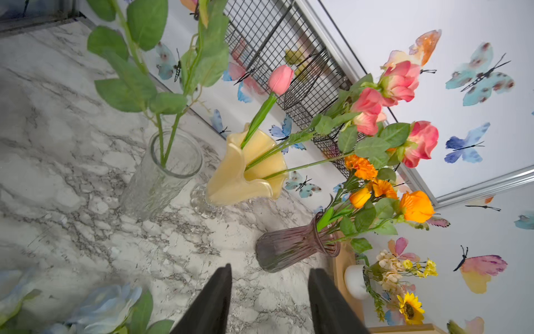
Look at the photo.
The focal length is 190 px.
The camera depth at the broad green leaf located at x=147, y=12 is 0.158 meters.
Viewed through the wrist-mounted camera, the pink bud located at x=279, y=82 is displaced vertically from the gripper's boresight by 0.069 meters up.
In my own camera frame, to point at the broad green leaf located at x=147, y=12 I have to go up.
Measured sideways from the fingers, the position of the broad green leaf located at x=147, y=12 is 0.103 meters left.
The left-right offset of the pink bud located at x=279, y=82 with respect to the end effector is 0.016 meters right.
